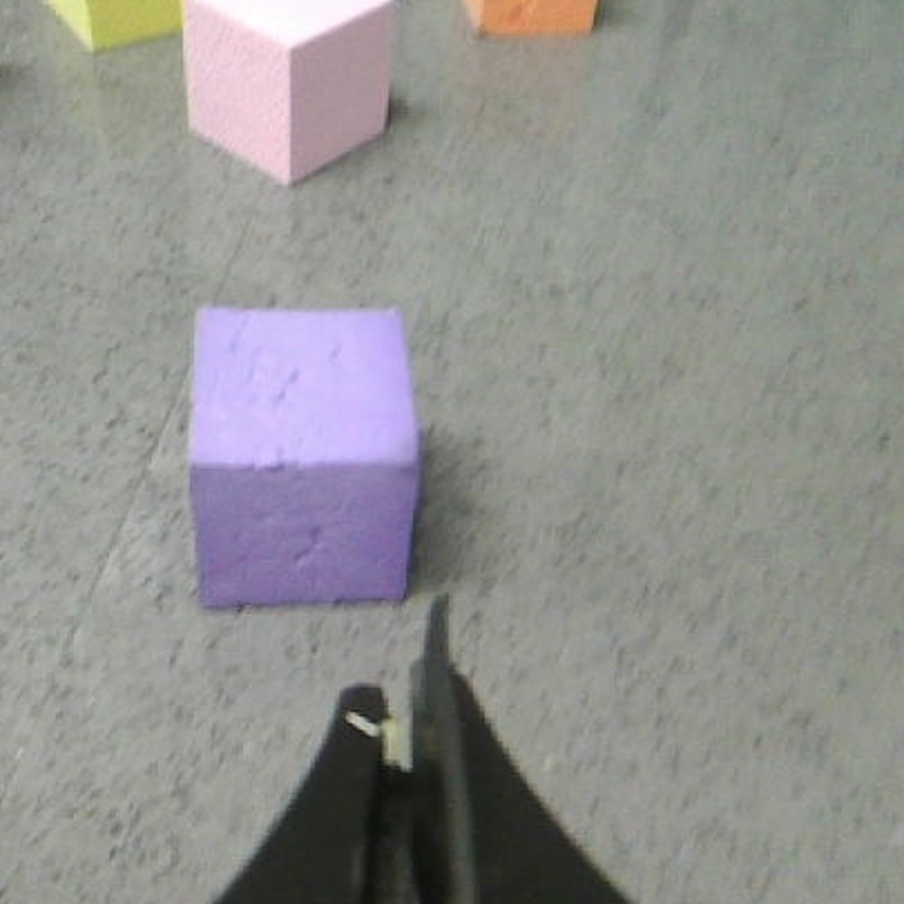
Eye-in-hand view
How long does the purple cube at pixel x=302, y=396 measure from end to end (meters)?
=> 0.080
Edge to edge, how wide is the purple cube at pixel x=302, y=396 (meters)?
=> 0.056
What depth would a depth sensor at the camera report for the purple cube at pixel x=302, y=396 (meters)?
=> 0.287
